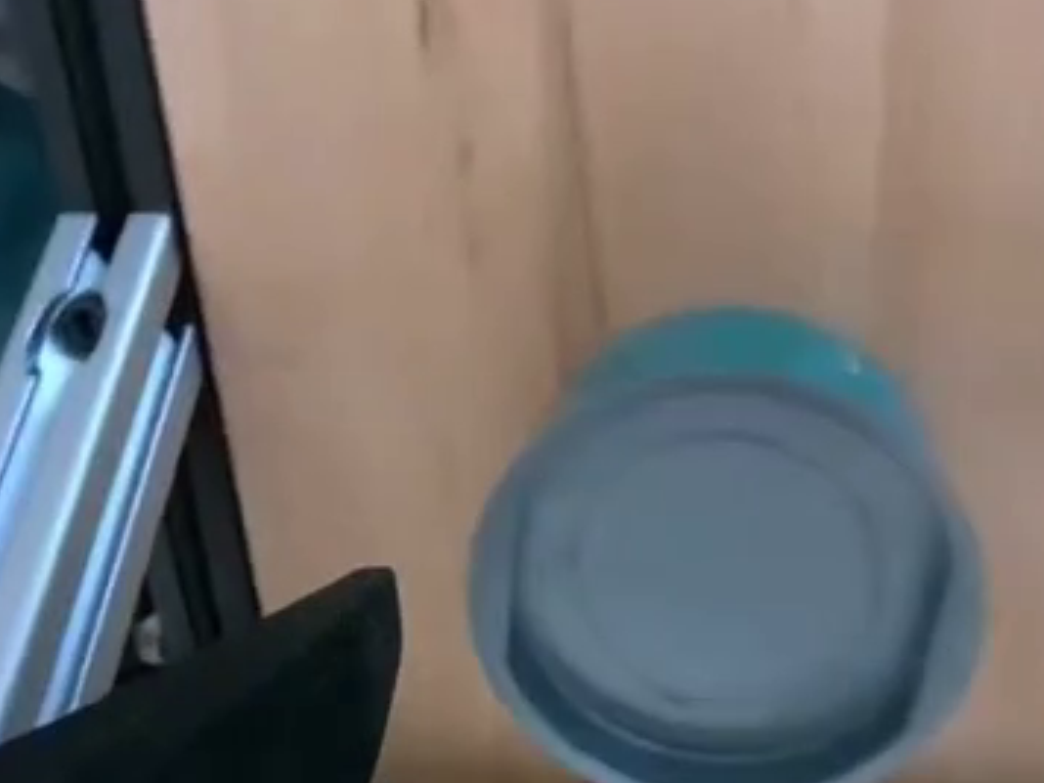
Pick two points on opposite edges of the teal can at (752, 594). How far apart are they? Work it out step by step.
Real span ~ 6.1 cm
Edge pixels: (563, 405), (911, 753)
Apparent span = sqrt((911 - 563)**2 + (753 - 405)**2) = 492 px
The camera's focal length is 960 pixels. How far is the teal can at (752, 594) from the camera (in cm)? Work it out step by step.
Depth = focal length * real span / apparent span = 960 * 6.1 / 492 = 11.9 cm
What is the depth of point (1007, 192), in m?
0.126
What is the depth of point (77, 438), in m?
0.137
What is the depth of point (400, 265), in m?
0.139
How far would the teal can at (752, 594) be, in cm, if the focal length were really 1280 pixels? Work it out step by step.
Depth = focal length * real span / apparent span = 1280 * 6.1 / 492 = 15.9 cm
